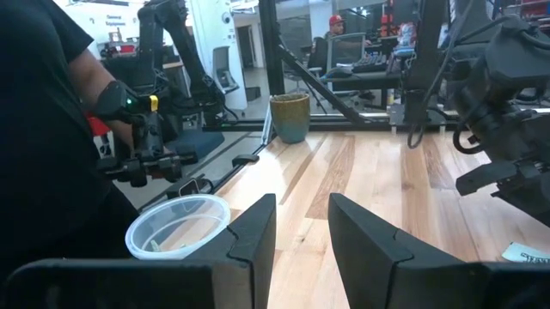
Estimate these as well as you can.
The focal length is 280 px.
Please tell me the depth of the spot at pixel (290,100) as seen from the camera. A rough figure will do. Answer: Approximately 723mm
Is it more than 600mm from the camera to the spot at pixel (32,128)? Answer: No
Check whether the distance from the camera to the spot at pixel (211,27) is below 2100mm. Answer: No
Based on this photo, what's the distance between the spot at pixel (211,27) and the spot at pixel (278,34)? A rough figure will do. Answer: Approximately 3782mm
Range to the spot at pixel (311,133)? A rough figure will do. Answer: Approximately 779mm
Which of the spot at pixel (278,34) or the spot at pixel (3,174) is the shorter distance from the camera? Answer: The spot at pixel (3,174)
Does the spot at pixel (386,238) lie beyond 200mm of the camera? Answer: No
